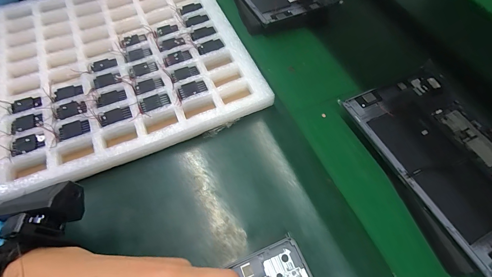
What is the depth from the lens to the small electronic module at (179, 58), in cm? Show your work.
Edge pixels: (164, 62), (190, 53)
Physical size across the view ≈ 4.2 cm
Size in pixels = √((190 - 164)² + (62 - 53)²) = 28 px
Focal length ≈ 260 px
Distance = focal length · physical size / size in pixels = 260 · 4.2 / 28 = 39.0 cm
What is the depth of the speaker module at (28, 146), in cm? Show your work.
Edge pixels: (11, 149), (45, 139)
Physical size across the view ≈ 4.4 cm
Size in pixels = √((45 - 11)² + (149 - 139)²) = 35 px
Distance = focal length · physical size / size in pixels = 260 · 4.4 / 35 = 32.7 cm
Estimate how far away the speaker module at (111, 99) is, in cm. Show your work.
Edge pixels: (96, 102), (125, 93)
Physical size across the view ≈ 4.3 cm
Size in pixels = √((125 - 96)² + (102 - 93)²) = 30 px
Distance = focal length · physical size / size in pixels = 260 · 4.3 / 30 = 37.3 cm
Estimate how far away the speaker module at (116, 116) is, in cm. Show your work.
Edge pixels: (99, 121), (131, 111)
Physical size across the view ≈ 4.4 cm
Size in pixels = √((131 - 99)² + (121 - 111)²) = 34 px
Distance = focal length · physical size / size in pixels = 260 · 4.4 / 34 = 33.6 cm
